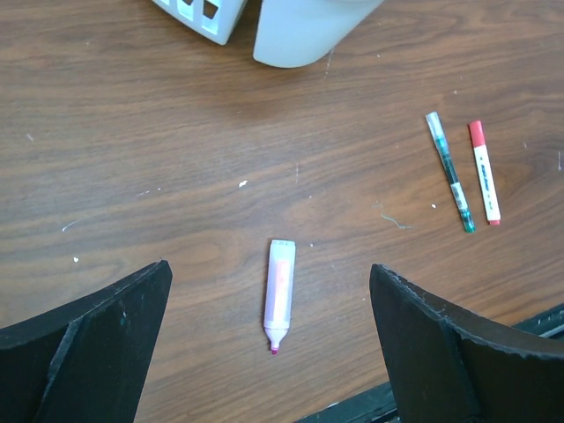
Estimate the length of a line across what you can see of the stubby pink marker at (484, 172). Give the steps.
Physical size ≈ 12.0 cm
Edges: (474, 122), (495, 224)
Size in the image = √((495 − 474)² + (224 − 122)²) = 104 px
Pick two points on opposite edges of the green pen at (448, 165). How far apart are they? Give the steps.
Physical size ≈ 14.2 cm
Edges: (430, 113), (472, 231)
Size in the image = √((472 − 430)² + (231 − 113)²) = 125 px
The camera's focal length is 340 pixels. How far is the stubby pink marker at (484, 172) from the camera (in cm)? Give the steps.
Depth = focal length × physical size ÷ size in the image = 340 × 12.0 ÷ 104 = 39.2 cm
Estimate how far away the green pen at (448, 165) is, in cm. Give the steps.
Depth = focal length × physical size ÷ size in the image = 340 × 14.2 ÷ 125 = 38.6 cm
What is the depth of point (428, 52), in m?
0.39
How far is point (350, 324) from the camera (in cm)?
34.0
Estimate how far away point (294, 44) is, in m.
0.27
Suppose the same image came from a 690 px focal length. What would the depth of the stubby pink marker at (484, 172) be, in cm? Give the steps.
Depth = focal length × physical size ÷ size in the image = 690 × 12.0 ÷ 104 = 79.6 cm
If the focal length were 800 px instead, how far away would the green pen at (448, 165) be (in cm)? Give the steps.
Depth = focal length × physical size ÷ size in the image = 800 × 14.2 ÷ 125 = 90.9 cm
